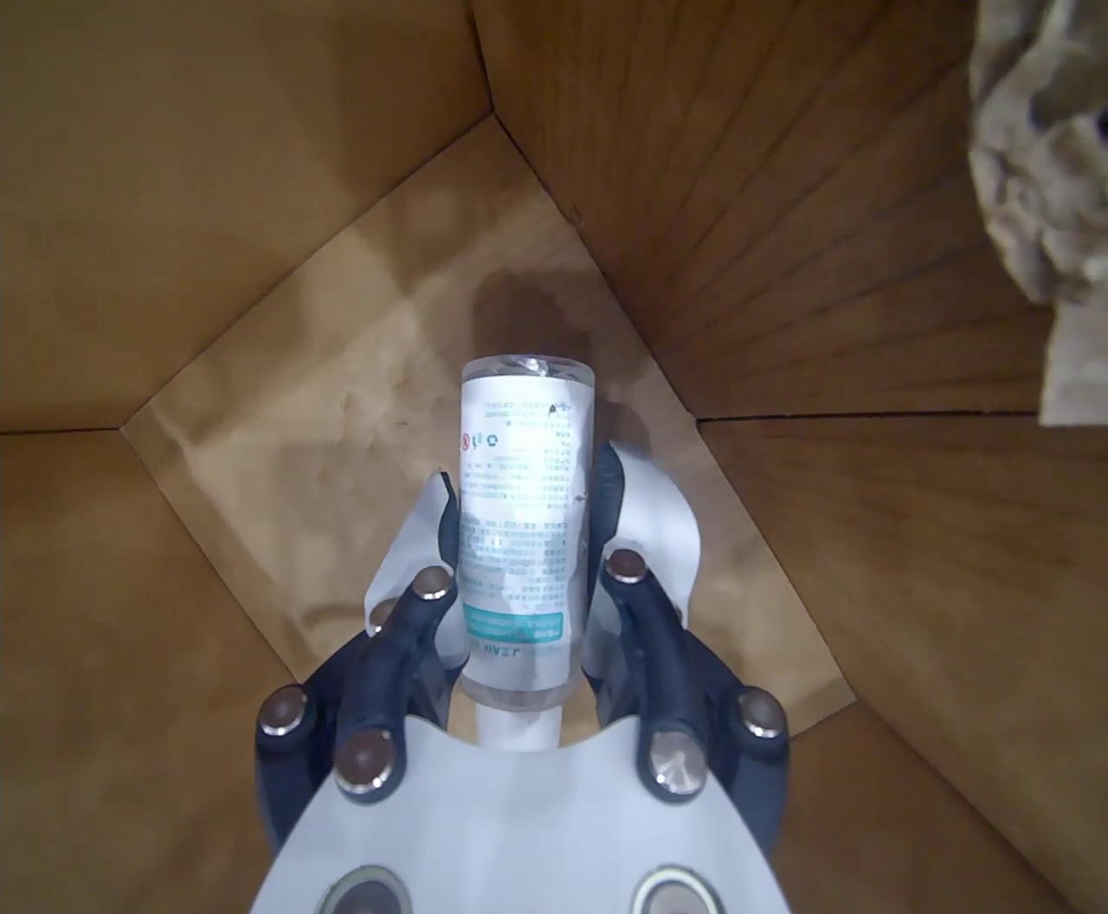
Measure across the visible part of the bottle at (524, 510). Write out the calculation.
Actual span ≈ 9.1 cm
Opposite edges: (518, 713), (529, 354)
Span in pixels = √((529 - 518)² + (713 - 354)²) = 359 px
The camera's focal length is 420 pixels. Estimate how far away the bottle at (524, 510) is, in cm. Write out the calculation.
Depth = focal length × actual span / span in pixels = 420 × 9.1 / 359 = 10.6 cm
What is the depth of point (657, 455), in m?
0.166
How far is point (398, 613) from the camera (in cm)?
8.1
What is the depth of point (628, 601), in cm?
8.0
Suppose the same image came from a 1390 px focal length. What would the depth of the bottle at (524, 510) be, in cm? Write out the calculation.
Depth = focal length × actual span / span in pixels = 1390 × 9.1 / 359 = 35.2 cm
